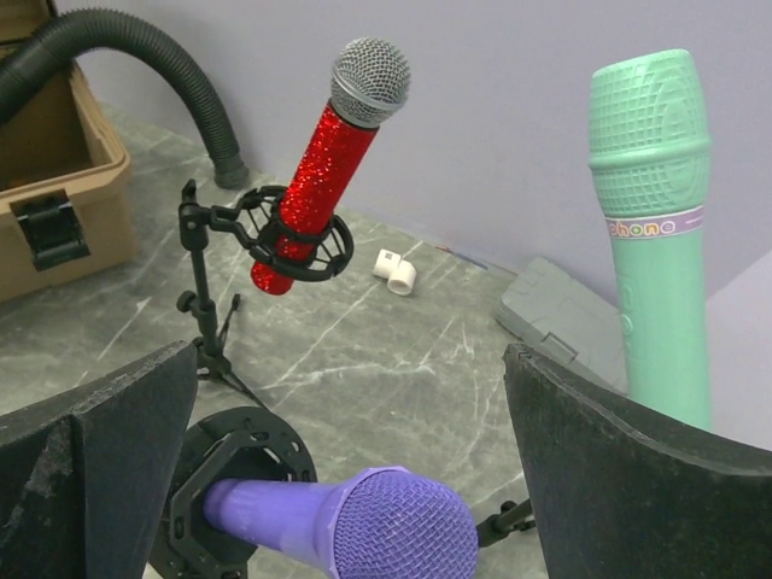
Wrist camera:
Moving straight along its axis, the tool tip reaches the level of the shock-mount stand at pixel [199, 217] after 20.2 cm.
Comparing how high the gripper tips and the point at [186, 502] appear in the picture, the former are higher.
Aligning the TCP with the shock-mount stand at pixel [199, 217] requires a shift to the left.
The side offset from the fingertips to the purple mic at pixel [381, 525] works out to 1.0 cm right.
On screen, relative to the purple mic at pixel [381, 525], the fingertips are higher.
